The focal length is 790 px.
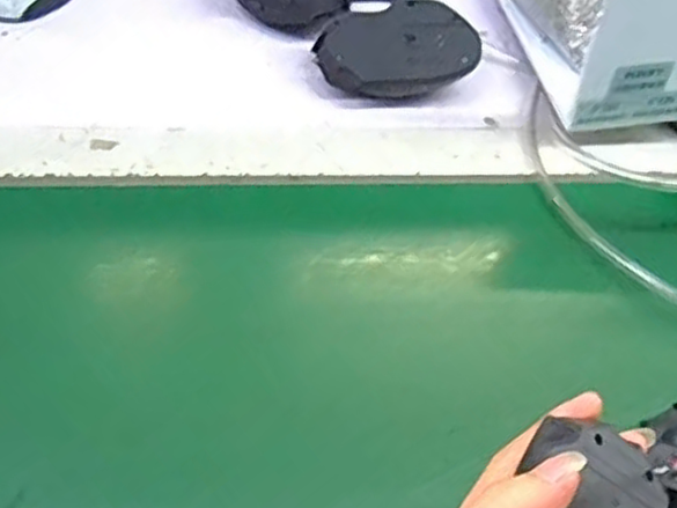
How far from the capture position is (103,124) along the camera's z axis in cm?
54.7

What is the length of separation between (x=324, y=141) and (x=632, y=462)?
0.323m

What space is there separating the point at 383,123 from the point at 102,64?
0.216 meters

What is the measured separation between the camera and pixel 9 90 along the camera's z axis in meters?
0.562

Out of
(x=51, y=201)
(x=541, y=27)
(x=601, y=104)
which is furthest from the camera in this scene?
(x=541, y=27)

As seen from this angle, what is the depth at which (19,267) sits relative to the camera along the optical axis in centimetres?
45.6

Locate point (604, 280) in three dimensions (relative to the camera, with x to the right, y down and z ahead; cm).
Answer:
(16.7, 1.7, 50.3)

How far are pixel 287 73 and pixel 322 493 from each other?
1.109 ft

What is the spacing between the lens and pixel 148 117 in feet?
1.827

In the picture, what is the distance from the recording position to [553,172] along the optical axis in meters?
0.558

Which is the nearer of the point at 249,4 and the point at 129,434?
the point at 129,434

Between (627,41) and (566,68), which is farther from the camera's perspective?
(566,68)

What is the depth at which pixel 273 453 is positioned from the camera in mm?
403

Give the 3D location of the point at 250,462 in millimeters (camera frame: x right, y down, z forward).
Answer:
(-46, 108, 399)

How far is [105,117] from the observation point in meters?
0.554

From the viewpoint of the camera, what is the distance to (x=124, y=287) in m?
0.452

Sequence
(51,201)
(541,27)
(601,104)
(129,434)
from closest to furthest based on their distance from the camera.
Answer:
(129,434)
(51,201)
(601,104)
(541,27)

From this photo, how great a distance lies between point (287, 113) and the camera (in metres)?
0.577

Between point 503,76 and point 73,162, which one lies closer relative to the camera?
point 73,162

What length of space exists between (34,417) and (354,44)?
351 mm

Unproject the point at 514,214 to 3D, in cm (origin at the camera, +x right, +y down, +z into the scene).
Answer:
(11.7, -2.6, 53.4)

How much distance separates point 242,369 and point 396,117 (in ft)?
0.817

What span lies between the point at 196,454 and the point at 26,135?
0.265 m
